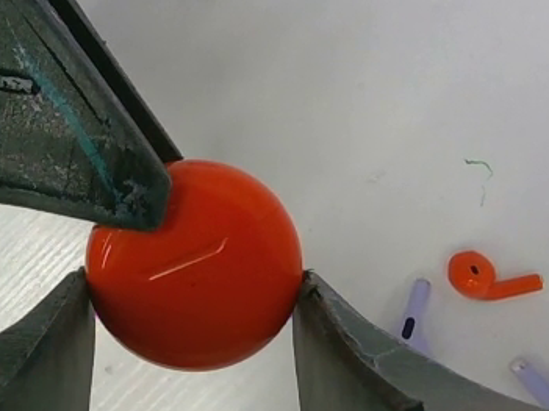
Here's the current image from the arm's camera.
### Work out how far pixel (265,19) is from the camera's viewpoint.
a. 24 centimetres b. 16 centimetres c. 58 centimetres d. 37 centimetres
a. 24 centimetres

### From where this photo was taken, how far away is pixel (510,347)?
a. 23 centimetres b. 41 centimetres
a. 23 centimetres

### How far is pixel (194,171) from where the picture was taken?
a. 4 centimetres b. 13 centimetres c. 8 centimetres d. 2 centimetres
b. 13 centimetres

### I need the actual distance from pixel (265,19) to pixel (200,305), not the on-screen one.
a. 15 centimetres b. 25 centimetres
a. 15 centimetres

